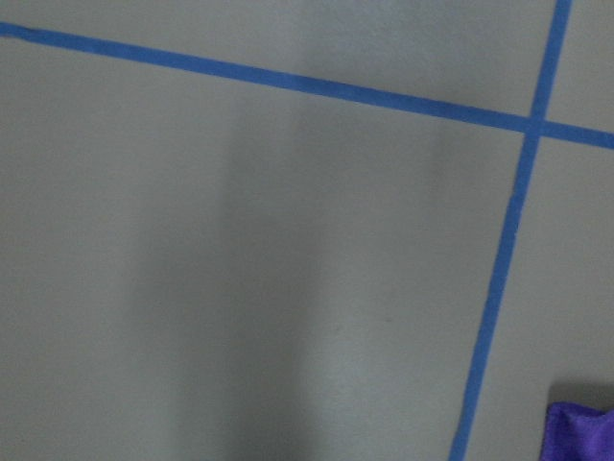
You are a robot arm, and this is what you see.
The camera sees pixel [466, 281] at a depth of 286 mm.
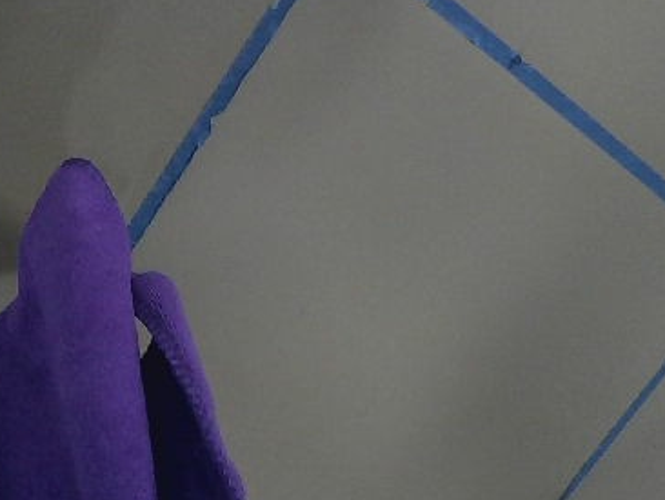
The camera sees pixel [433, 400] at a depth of 529 mm.
